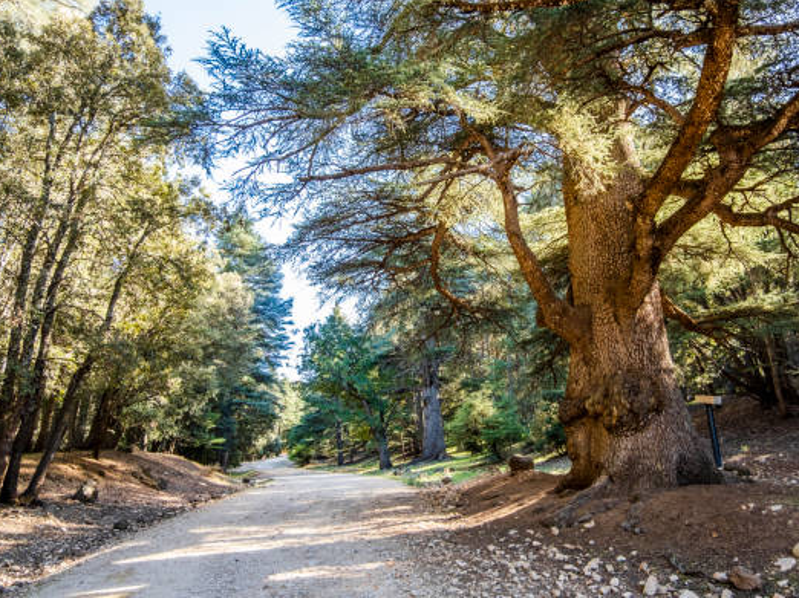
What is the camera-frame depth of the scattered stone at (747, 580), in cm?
318.4
